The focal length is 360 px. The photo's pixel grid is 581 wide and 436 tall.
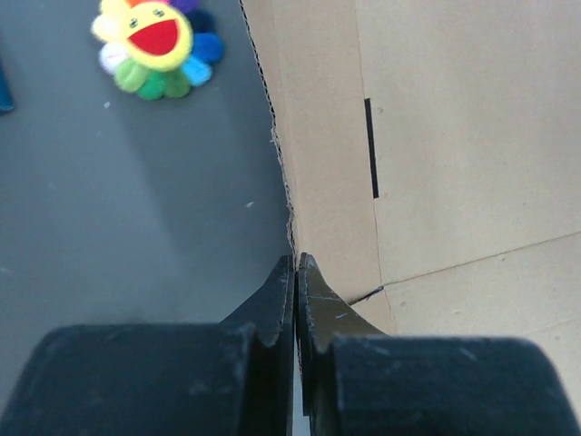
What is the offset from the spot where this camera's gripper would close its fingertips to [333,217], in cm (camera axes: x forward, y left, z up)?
(6.1, -2.2, 2.0)

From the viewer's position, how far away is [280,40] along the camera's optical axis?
7.87 inches

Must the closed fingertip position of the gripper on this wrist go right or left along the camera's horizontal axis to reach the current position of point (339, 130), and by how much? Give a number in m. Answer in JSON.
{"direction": "right", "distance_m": 0.025}

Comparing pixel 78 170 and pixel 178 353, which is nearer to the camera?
pixel 178 353

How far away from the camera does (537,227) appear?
246 mm

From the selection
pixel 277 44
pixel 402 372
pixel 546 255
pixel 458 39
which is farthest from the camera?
pixel 546 255

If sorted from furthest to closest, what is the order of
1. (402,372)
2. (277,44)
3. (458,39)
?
(458,39)
(277,44)
(402,372)

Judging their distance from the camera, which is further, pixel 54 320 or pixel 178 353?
pixel 54 320

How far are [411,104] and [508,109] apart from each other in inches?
2.82

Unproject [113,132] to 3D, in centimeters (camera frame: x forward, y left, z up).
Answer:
(21.5, 11.1, 5.3)

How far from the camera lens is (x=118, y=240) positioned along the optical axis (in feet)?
0.69

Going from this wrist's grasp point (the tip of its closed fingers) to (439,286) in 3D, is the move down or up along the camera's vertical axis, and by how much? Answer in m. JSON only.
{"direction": "down", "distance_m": 0.026}

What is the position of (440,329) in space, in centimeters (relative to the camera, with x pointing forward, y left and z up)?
(23.5, -9.7, -7.4)

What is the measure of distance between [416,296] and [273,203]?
4.40 inches

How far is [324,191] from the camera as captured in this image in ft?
0.67

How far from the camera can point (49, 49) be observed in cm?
21.2

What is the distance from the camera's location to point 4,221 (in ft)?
0.66

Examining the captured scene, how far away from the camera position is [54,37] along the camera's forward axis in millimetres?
213

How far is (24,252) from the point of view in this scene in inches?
7.91

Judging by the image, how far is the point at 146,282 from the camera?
0.691 feet

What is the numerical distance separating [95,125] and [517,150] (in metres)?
0.27

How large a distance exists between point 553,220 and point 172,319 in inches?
10.43

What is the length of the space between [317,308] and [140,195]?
6.44 inches

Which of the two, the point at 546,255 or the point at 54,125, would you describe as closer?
the point at 54,125

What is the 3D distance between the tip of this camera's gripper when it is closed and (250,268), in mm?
79

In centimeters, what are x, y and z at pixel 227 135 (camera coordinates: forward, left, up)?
(22.6, 4.3, 5.3)
